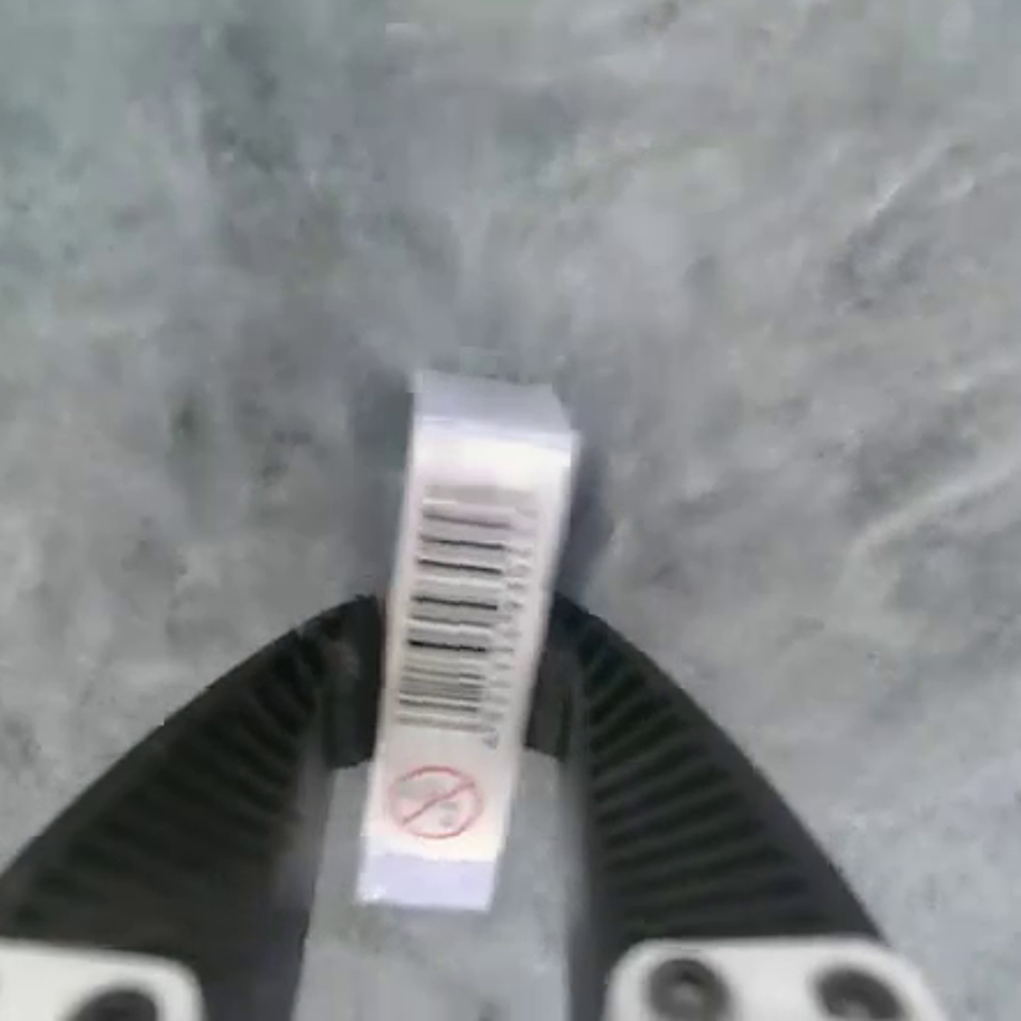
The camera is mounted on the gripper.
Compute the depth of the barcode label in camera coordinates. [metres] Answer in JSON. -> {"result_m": 0.104}
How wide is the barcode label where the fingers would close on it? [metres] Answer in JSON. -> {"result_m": 0.011}
